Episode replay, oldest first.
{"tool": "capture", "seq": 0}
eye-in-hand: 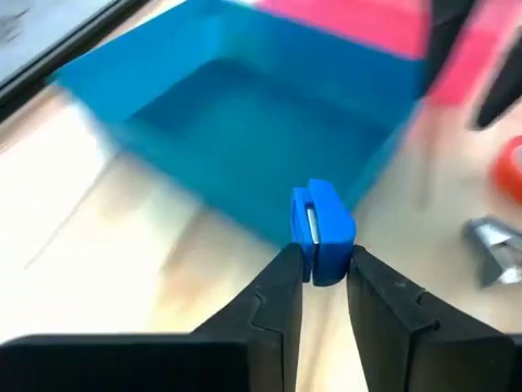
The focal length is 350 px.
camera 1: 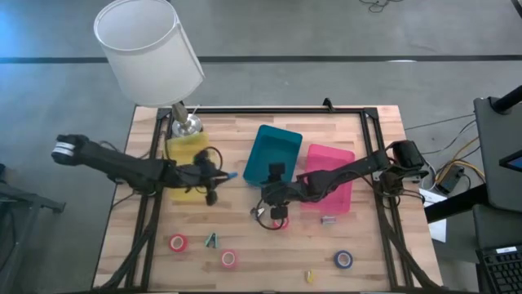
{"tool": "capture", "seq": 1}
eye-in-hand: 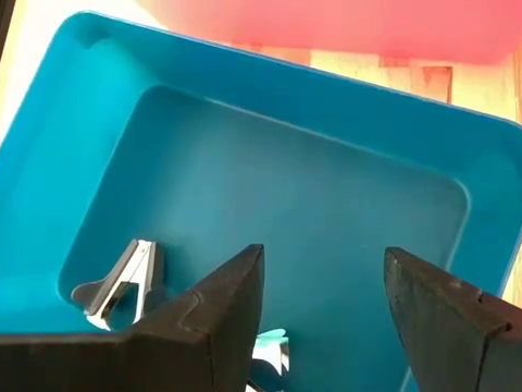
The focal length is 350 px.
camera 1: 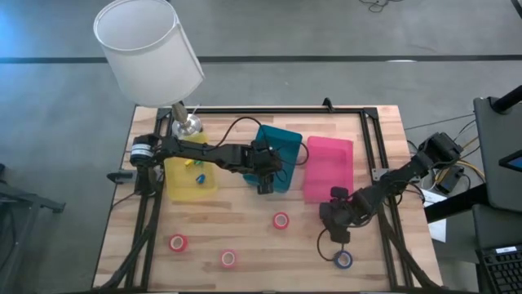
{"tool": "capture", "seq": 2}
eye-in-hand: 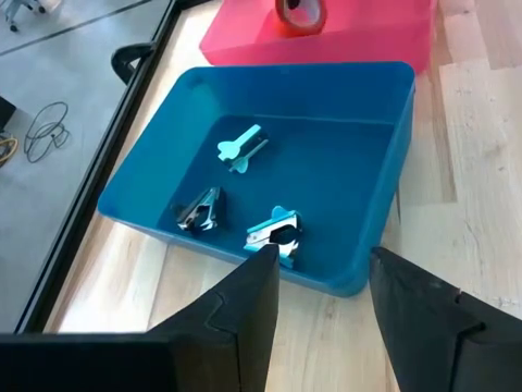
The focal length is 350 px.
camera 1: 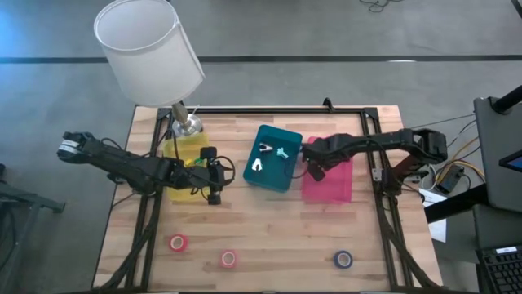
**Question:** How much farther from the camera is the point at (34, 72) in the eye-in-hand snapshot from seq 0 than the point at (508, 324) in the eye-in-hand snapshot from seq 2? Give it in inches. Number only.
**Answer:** 13.0

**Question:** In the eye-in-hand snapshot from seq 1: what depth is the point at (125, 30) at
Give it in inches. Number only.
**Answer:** 7.7

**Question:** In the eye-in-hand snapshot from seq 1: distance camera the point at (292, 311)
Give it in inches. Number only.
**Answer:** 7.8

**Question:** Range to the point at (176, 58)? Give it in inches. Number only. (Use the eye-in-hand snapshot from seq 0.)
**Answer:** 14.7

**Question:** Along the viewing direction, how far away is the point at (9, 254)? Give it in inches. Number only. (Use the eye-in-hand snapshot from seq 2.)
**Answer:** 82.8

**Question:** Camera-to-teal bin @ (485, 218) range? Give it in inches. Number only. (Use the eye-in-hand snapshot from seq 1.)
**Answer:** 6.3

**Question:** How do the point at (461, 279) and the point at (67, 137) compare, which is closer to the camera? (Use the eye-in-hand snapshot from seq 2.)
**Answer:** point at (461, 279)

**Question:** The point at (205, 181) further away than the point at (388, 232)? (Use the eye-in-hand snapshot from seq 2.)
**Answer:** yes

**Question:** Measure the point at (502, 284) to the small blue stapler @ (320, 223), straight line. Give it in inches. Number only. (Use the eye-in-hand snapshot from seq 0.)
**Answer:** 7.9

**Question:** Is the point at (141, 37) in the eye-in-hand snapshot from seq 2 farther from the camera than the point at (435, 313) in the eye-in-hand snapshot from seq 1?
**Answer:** yes

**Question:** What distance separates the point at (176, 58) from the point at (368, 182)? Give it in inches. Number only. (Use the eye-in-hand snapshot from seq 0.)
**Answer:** 9.6

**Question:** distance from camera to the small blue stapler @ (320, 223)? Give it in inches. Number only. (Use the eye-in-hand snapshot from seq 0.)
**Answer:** 4.1

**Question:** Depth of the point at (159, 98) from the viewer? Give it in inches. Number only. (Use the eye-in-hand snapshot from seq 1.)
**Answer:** 9.9

